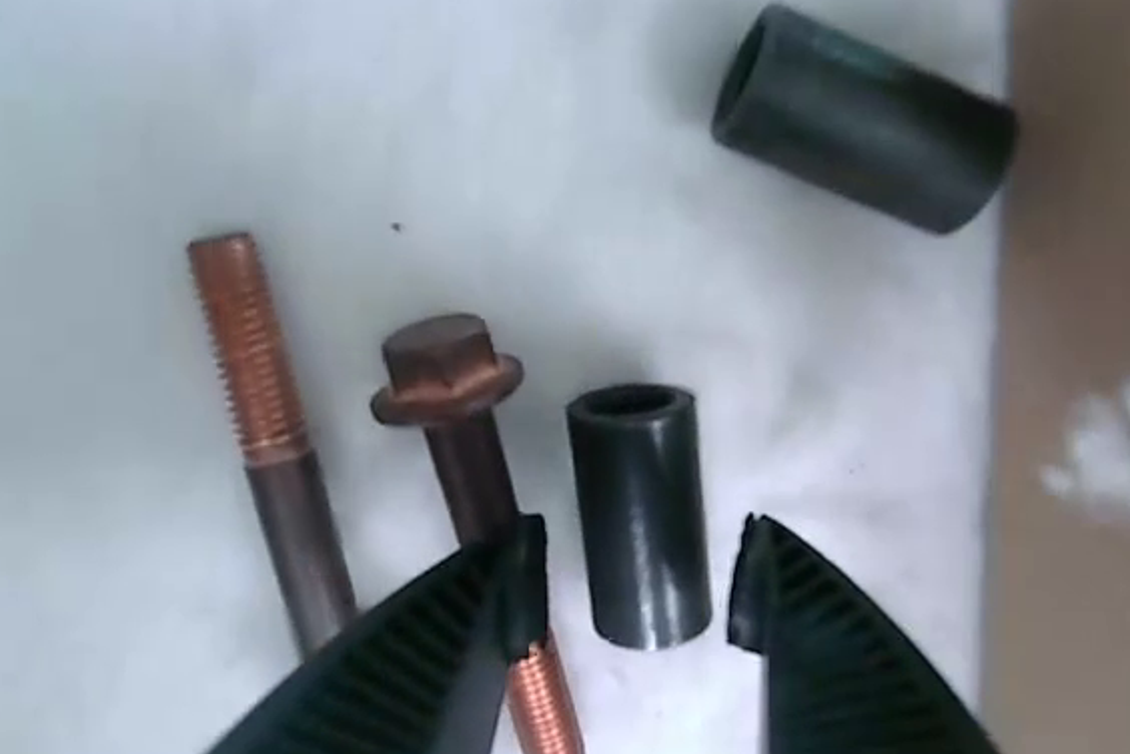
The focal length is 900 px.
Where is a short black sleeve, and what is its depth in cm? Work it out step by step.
Pixel: (638, 506)
Edges: (627, 383), (660, 648)
Apparent span = sqrt((660 - 627)^2 + (648 - 383)^2) = 267 px
Physical span ≈ 3.7 cm
Depth = focal length * physical span / apparent span = 900 * 3.7 / 267 = 12.5 cm
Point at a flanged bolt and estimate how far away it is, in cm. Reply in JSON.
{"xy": [461, 460], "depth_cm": 12.1}
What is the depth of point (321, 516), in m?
0.122
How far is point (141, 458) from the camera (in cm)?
12.6
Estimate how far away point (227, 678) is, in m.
0.137
